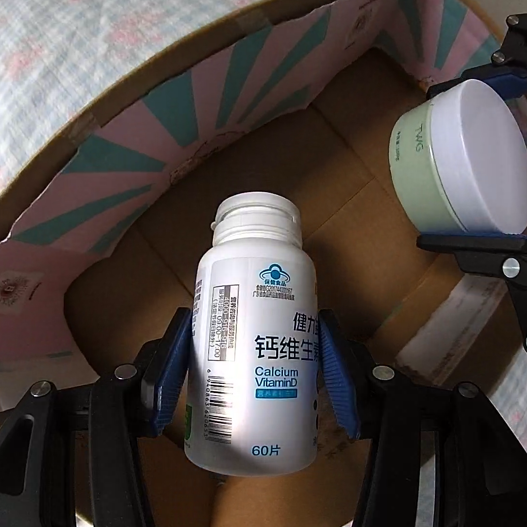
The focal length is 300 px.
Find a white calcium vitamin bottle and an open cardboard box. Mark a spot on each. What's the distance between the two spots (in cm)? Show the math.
White calcium vitamin bottle: pixel (255, 356), depth: about 8.8 cm
Open cardboard box: pixel (158, 104), depth: about 9.2 cm
Gap in the image plane: about 8.9 cm
Depth gap = 9.2 - 8.8 = 0.4 cm
Straight-line distance = sqrt(gap in the image plane^2 + depth gap^2) = sqrt(8.9^2 + 0.4^2) = 8.9 cm
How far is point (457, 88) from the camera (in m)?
0.089
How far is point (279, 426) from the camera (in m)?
0.079
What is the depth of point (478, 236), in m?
0.093
